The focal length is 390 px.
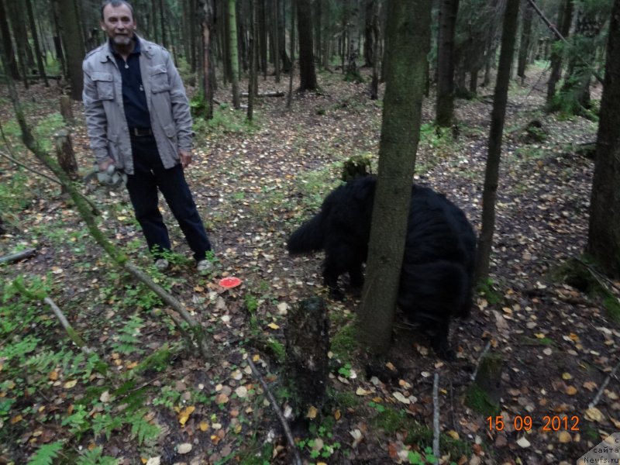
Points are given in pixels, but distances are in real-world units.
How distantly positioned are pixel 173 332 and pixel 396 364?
6.22ft

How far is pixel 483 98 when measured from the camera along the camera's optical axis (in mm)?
16688

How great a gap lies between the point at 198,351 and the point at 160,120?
208 centimetres

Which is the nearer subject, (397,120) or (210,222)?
(397,120)

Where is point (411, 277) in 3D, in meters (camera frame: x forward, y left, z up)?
(3.20, -0.84, -0.37)

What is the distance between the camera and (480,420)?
2.83 m

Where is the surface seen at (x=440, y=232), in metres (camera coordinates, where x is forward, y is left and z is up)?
(3.36, -1.13, 0.00)

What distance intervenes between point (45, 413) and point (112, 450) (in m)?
0.63

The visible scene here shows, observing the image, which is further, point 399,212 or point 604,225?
point 604,225

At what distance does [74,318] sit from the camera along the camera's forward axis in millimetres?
3451

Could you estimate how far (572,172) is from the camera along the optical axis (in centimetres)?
741

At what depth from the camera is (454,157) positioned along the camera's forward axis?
8.55 metres

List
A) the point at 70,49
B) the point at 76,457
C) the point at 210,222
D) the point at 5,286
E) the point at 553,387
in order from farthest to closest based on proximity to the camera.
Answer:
the point at 70,49, the point at 210,222, the point at 5,286, the point at 553,387, the point at 76,457

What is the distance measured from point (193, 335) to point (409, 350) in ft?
6.08

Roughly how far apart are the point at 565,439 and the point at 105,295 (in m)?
3.96

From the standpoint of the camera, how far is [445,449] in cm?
255

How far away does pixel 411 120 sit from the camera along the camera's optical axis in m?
2.43

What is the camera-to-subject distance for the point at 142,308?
3.58m

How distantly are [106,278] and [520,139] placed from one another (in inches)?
370

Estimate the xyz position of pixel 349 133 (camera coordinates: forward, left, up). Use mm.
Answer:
(10891, -1095, 2765)

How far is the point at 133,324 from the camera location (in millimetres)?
3232

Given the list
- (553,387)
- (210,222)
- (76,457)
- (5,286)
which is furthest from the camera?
(210,222)

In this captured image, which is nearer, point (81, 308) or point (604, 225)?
point (81, 308)
